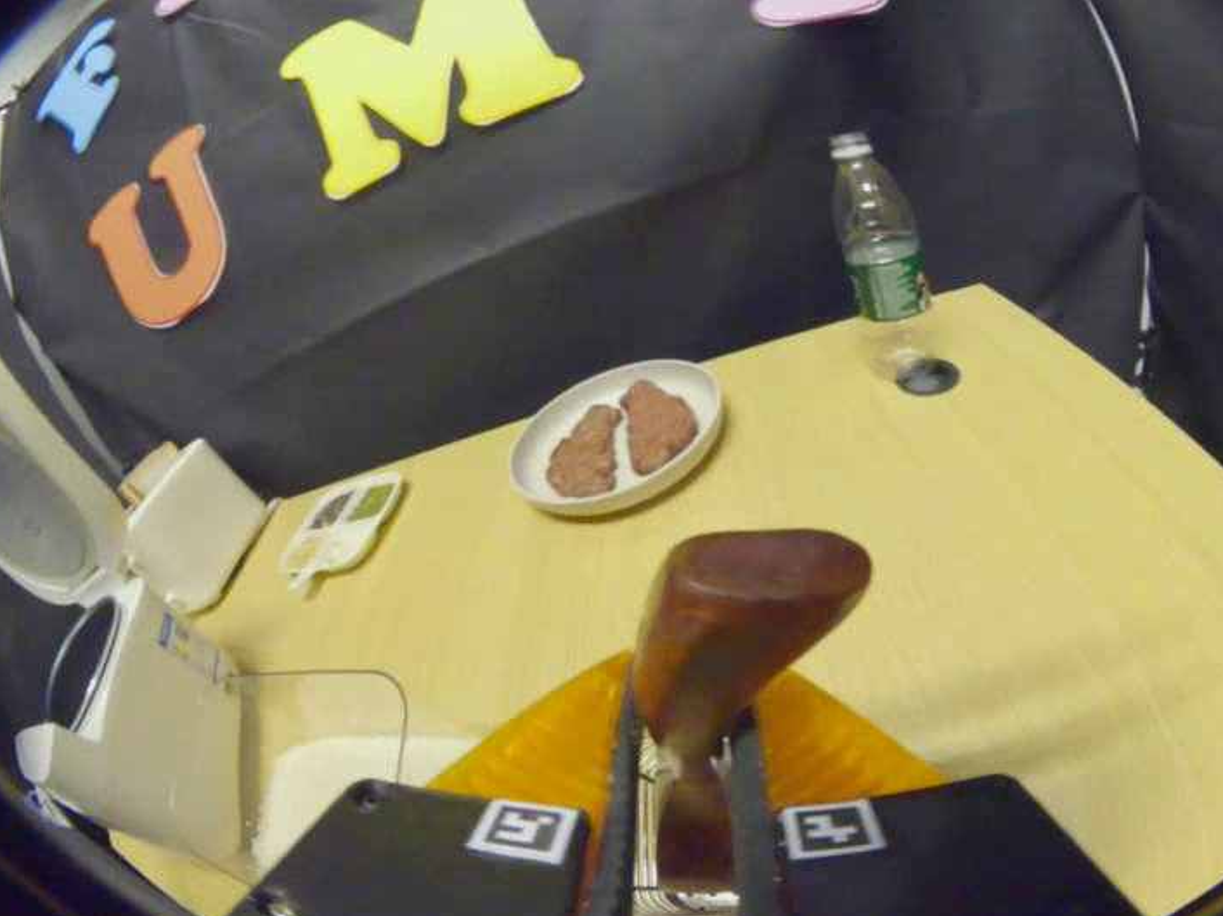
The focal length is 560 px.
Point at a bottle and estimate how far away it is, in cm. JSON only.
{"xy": [879, 239], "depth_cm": 36.9}
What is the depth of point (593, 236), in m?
0.603
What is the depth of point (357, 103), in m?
0.491
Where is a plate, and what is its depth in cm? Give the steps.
Location: (671, 373)
Edges: (510, 475), (721, 405)
Size in pixels = √((721 - 510)² + (475 - 405)²) = 222 px
Physical size ≈ 20.3 cm
Distance from the camera = focal length · physical size / size in pixels = 560 · 20.3 / 222 = 51.2 cm
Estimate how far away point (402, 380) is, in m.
0.674
